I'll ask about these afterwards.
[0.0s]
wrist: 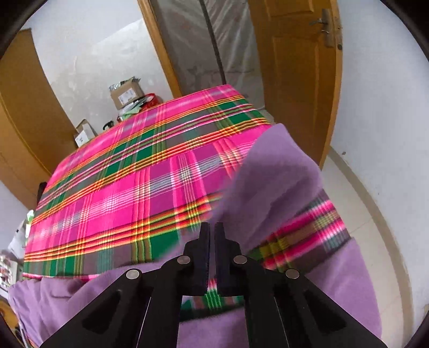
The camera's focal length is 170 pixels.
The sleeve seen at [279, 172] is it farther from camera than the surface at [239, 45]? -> no
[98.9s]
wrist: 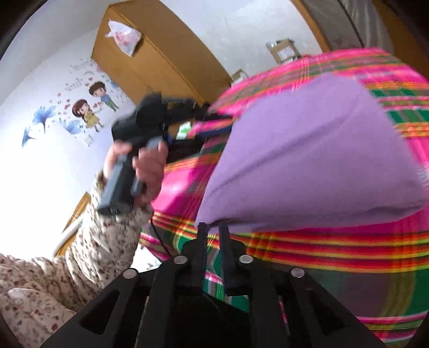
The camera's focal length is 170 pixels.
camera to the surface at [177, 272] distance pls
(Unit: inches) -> 2.8 in
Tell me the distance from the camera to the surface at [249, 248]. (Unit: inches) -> 6.2 in
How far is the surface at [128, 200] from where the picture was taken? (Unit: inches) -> 6.7 in
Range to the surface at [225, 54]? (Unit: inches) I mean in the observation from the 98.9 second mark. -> 49.0 in
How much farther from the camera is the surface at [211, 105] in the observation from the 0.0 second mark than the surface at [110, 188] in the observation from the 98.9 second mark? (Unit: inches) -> 7.6 in
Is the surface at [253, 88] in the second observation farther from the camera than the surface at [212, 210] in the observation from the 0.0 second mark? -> yes
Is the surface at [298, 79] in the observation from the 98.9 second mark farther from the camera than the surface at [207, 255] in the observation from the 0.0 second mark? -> yes
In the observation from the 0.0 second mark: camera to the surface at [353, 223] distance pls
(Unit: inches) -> 27.5 in
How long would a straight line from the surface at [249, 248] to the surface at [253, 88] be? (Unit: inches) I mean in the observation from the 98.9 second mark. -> 21.7 in
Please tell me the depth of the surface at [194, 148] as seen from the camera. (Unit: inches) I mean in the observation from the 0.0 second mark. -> 10.6 in
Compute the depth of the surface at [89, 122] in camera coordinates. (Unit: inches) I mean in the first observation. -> 41.8 in
